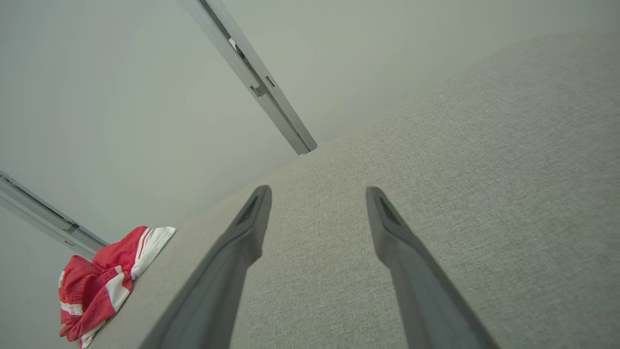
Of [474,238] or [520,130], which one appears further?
[520,130]

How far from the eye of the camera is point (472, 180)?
221 mm

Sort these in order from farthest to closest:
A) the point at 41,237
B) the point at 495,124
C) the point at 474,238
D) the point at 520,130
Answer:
the point at 41,237, the point at 495,124, the point at 520,130, the point at 474,238

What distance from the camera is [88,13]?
57.9cm

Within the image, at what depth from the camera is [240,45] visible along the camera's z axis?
0.635m

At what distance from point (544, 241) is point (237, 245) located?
0.201m

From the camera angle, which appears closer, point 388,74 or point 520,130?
point 520,130

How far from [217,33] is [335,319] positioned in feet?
2.266

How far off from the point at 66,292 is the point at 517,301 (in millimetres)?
626

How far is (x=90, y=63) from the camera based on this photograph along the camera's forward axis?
64.7 centimetres

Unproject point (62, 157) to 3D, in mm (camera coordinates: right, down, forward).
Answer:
(-862, -53, 808)

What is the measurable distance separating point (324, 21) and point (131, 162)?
0.773 meters

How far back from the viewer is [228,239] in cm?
8.0

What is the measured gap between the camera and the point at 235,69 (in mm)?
664

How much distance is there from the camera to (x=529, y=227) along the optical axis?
16.9 cm

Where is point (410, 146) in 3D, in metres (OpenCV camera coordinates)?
(0.129, -0.034, 0.306)

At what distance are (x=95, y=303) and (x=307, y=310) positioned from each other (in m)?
0.435

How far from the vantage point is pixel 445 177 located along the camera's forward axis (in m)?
0.240

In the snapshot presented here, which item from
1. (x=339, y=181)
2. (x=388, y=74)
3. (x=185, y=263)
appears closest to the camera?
(x=339, y=181)

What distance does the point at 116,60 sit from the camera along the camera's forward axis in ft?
2.114

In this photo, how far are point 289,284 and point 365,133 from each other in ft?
0.868

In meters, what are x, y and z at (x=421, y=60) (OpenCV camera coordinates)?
(0.305, -0.306, 0.650)

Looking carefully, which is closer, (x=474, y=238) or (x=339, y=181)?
(x=474, y=238)
